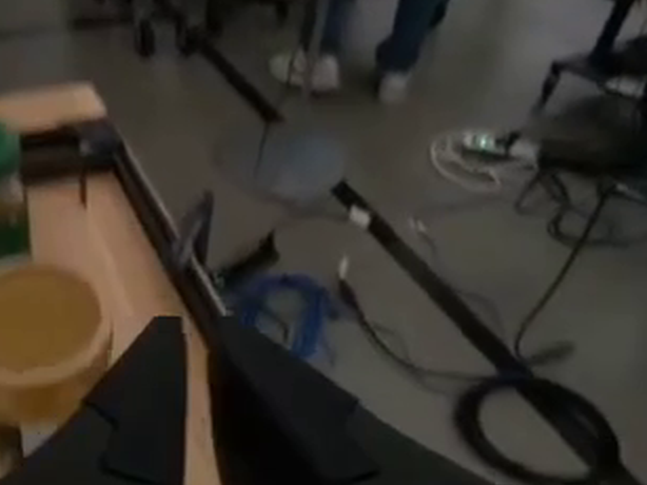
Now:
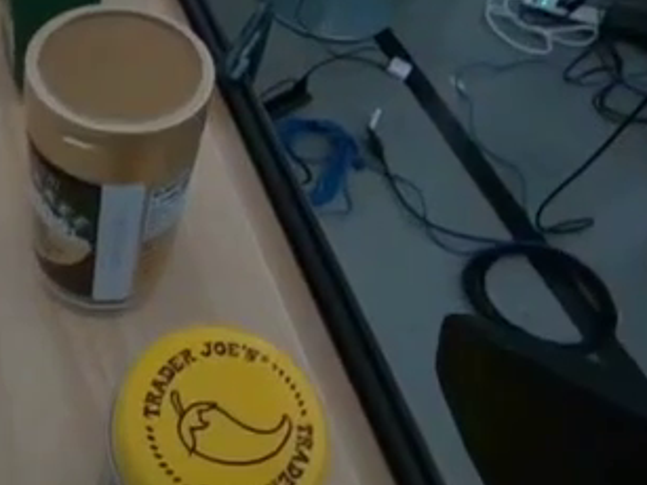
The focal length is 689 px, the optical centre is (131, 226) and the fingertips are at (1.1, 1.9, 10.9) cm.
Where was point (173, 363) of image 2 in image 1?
out of view
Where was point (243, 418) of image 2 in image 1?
out of view
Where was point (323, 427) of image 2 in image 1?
out of view
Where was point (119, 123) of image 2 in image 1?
[24, 374]
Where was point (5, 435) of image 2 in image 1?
out of view
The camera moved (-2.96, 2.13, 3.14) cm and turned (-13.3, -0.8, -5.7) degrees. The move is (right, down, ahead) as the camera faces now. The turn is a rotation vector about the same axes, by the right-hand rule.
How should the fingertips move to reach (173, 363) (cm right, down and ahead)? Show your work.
Match in image 1: out of view, so can't triangulate
Depth by eye ≈ 16.0 cm
Right of the camera = (x − centre x) × depth / focal length = (173 − 131) × 16.0 / 689 = 1.0 cm
Down from the camera = (y − centre y) × depth / focal length = (363 − 226) × 16.0 / 689 = 3.2 cm
From the fingertips = (right, down, depth) − fingertips = (1.0, 3.2, 16.0) − (1.1, 1.9, 10.9) = (-0.1, 1.3, 5.1) cm
Between the fingers? no
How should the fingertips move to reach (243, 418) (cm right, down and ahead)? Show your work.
Match in image 1: out of view, so can't triangulate
Depth by eye ≈ 15.1 cm
Right of the camera = (x − centre x) × depth / focal length = (243 − 131) × 15.1 / 689 = 2.5 cm
Down from the camera = (y − centre y) × depth / focal length = (418 − 226) × 15.1 / 689 = 4.2 cm
From the fingertips = (right, down, depth) − fingertips = (2.5, 4.2, 15.1) − (1.1, 1.9, 10.9) = (1.4, 2.3, 4.2) cm
Between the fingers? no
